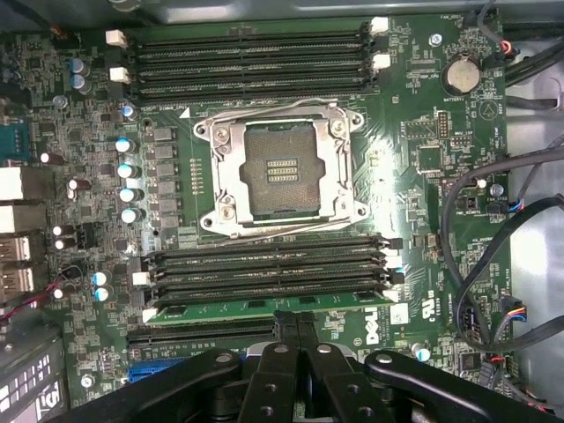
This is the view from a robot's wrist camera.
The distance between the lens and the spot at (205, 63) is 8.1 inches.
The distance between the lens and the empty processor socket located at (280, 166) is 8.2 inches.
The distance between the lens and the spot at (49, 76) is 8.0 inches.
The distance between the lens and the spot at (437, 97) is 8.4 inches.
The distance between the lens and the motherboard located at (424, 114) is 8.4 inches.
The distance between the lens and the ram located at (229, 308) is 7.7 inches.
